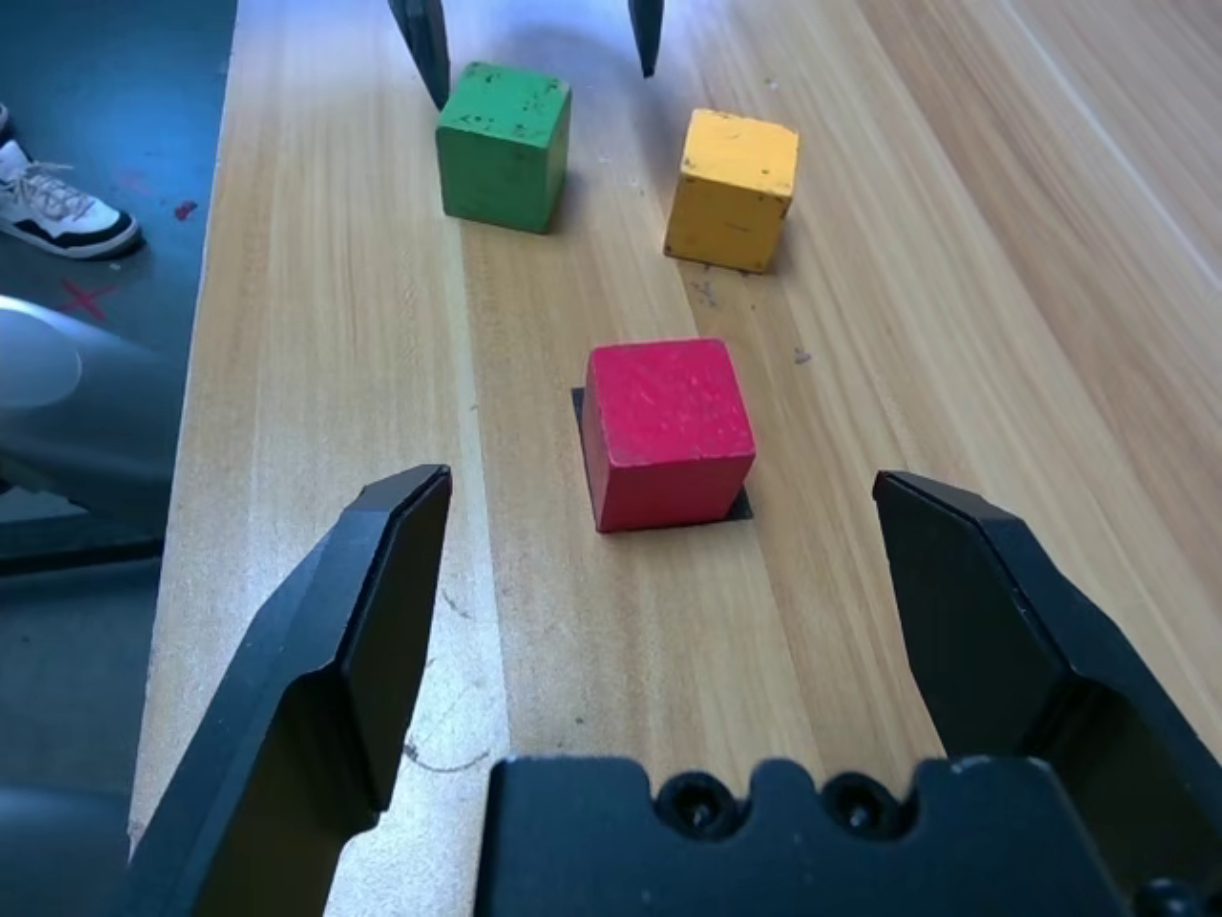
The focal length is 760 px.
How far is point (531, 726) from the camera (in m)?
0.20
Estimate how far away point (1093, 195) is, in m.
0.33
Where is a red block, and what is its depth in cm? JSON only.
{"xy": [669, 428], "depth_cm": 20.2}
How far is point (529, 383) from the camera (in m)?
0.25
